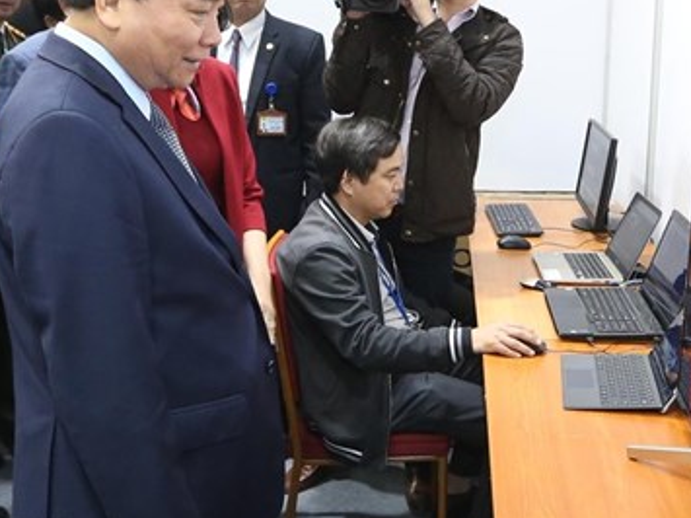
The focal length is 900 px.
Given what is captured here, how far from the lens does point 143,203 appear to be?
1149 millimetres

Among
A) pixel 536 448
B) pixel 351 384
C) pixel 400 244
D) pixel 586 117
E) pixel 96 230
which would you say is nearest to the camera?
pixel 96 230

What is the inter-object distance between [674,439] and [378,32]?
1.42m

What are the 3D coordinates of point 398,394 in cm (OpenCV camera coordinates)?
(13, 33, 222)

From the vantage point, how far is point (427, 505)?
8.69ft

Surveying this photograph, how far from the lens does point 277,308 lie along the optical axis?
6.94ft

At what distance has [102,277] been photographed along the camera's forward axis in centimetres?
110

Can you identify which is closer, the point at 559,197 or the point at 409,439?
the point at 409,439

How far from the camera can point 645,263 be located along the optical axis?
2632 mm

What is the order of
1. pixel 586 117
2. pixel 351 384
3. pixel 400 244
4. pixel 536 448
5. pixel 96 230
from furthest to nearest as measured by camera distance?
1. pixel 586 117
2. pixel 400 244
3. pixel 351 384
4. pixel 536 448
5. pixel 96 230

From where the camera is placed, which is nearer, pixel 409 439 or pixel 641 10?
pixel 409 439

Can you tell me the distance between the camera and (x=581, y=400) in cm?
172

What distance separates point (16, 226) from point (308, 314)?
1042mm

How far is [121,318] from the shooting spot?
1124mm

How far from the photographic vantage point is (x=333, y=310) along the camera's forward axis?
205cm

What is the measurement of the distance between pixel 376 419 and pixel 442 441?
0.19 metres

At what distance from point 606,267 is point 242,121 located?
121cm

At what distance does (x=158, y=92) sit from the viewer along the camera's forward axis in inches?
68.9

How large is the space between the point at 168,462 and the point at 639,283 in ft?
5.31

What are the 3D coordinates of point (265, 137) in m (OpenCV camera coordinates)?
(-0.26, -0.40, 2.99)

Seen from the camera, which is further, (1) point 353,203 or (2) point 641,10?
(2) point 641,10

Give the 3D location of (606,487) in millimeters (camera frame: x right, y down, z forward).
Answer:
(414, 363, 1417)

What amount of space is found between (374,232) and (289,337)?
0.36 m
